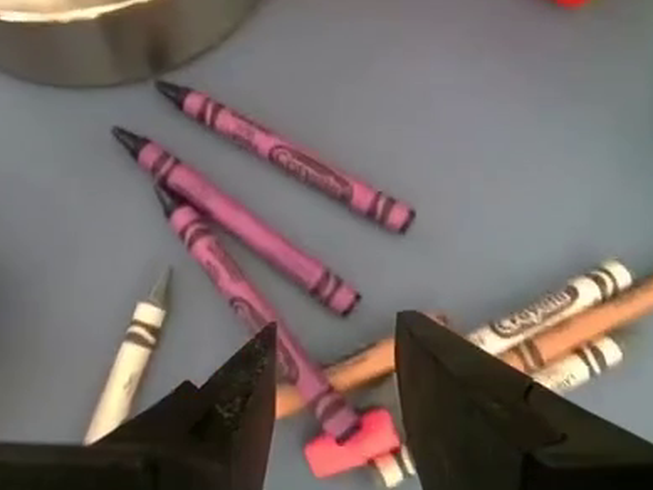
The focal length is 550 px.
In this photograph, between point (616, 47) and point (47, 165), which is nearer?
point (47, 165)

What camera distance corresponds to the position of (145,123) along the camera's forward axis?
0.557 feet

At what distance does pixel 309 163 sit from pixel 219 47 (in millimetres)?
54

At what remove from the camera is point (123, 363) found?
0.468ft

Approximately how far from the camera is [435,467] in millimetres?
85

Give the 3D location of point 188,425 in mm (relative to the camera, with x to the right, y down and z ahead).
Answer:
(-16, 21, 61)

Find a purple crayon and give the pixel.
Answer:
(235,281)

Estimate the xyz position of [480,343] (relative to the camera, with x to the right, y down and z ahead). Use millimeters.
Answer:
(43, 28, 158)

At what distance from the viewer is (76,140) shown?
0.542ft

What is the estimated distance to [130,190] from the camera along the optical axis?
16.3cm

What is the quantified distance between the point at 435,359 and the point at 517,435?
0.022m

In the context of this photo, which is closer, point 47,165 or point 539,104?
point 47,165

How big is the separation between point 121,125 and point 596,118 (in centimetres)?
15.7

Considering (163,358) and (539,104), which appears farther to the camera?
(539,104)

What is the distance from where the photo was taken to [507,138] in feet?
0.604

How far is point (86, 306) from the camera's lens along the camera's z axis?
0.152 meters

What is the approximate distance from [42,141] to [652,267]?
0.639 ft

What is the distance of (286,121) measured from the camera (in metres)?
0.176
